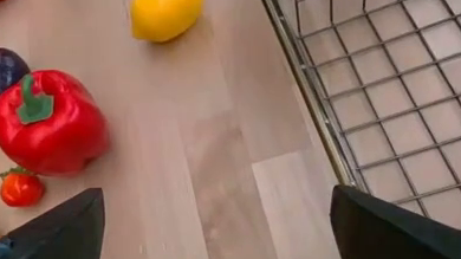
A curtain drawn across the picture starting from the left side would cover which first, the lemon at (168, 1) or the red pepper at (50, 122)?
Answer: the red pepper
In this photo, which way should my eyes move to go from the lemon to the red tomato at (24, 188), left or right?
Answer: left
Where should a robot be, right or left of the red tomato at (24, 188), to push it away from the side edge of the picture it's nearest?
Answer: left
